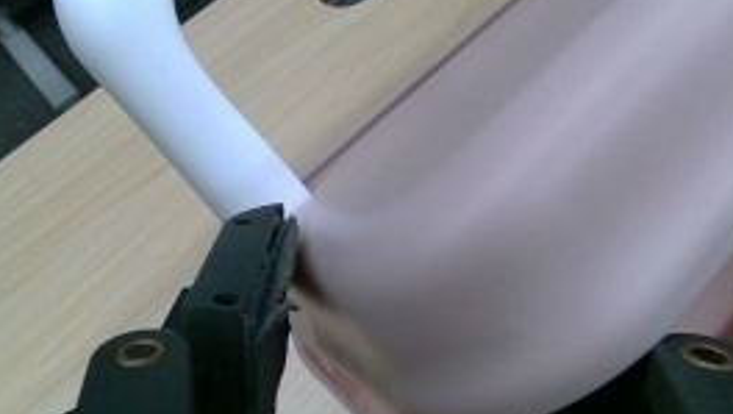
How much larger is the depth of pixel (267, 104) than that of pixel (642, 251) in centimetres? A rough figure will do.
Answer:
36 centimetres
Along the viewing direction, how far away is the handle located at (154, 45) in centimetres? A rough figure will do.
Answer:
10 centimetres
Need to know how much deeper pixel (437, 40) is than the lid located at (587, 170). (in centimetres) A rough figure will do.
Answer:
37 centimetres
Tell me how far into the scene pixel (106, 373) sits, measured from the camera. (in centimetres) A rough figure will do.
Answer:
7 centimetres
